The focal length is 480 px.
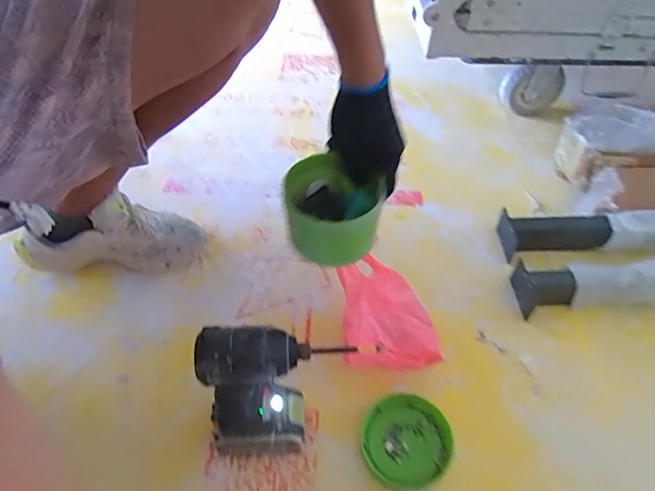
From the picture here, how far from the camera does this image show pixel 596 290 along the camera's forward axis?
0.749 meters

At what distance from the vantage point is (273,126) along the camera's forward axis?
105.4 centimetres

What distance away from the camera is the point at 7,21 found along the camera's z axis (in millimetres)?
427

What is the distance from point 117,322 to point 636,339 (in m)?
0.792

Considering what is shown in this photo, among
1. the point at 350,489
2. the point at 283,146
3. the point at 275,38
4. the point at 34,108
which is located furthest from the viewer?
the point at 275,38

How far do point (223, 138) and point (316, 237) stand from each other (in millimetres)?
565

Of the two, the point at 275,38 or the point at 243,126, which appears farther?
the point at 275,38

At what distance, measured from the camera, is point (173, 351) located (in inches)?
27.38

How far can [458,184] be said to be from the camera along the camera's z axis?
0.965 meters

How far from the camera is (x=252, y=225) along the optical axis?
2.880 ft

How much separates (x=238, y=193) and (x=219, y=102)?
30.9 cm

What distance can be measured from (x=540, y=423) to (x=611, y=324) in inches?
8.34

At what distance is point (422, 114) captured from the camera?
1.101m

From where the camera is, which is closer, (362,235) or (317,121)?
(362,235)

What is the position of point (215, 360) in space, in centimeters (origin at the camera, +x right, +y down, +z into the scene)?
(-10.7, 11.0, 45.3)

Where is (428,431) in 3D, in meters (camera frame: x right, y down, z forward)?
(0.136, 0.251, 0.639)

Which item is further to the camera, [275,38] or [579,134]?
[275,38]

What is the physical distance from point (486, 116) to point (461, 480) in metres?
0.825

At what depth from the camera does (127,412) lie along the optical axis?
630mm

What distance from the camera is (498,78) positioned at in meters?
1.099

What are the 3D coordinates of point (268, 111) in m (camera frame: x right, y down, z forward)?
(-0.137, -0.310, 1.098)

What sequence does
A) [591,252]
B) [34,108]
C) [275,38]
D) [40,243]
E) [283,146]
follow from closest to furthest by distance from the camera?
[34,108]
[40,243]
[591,252]
[283,146]
[275,38]

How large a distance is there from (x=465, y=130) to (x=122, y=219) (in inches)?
29.87
